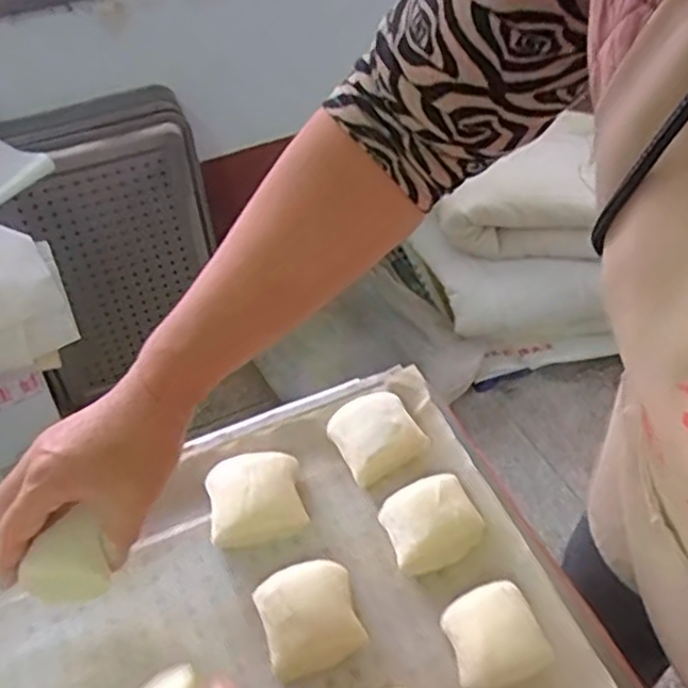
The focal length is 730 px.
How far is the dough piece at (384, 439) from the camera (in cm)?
58.1
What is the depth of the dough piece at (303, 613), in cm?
49.6
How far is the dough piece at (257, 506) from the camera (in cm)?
54.8
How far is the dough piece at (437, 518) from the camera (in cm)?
53.8
